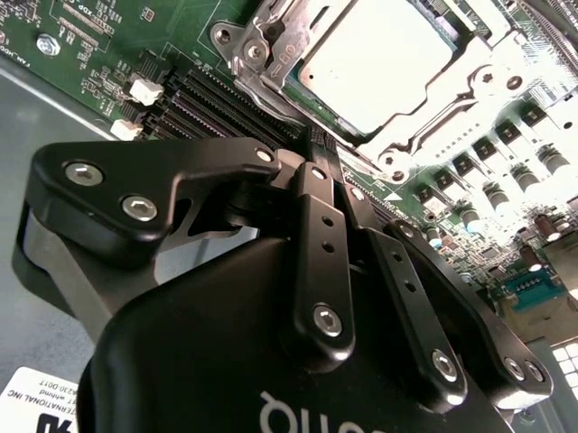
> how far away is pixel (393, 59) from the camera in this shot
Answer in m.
0.126 metres
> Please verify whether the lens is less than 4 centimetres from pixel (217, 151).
Nope
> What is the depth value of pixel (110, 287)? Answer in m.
0.069 metres
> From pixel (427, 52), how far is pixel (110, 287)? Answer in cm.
12.2 centimetres
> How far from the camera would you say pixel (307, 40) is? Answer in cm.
12.5 centimetres
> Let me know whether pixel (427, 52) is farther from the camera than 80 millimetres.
Yep
